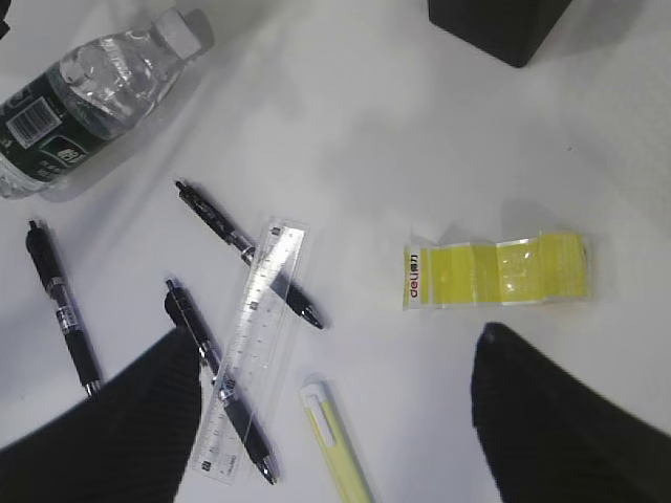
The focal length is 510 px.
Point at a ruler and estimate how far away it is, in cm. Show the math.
Location: (217, 456)
Edges: (215, 477), (289, 222)
Span in the image = √((289 − 215)² + (477 − 222)²) = 266 px
Actual span ≈ 16.8 cm
Depth = focal length × actual span ÷ span in the image = 510 × 16.8 ÷ 266 = 32.2 cm
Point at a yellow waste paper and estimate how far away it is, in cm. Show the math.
Location: (543, 267)
Edges: (405, 277), (587, 265)
Span in the image = √((587 − 405)² + (277 − 265)²) = 182 px
Actual span ≈ 9.8 cm
Depth = focal length × actual span ÷ span in the image = 510 × 9.8 ÷ 182 = 27.5 cm
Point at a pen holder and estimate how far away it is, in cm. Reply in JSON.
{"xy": [509, 28], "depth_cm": 30.2}
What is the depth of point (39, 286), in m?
0.39
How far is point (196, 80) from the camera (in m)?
0.39
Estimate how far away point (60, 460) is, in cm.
6.8
